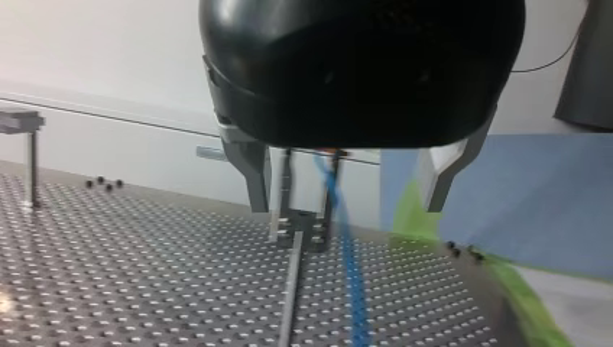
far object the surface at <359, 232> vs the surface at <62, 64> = surface at <62, 64>
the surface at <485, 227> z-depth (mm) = 835
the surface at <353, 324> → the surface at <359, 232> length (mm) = 256
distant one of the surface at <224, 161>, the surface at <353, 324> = surface at <224, 161>
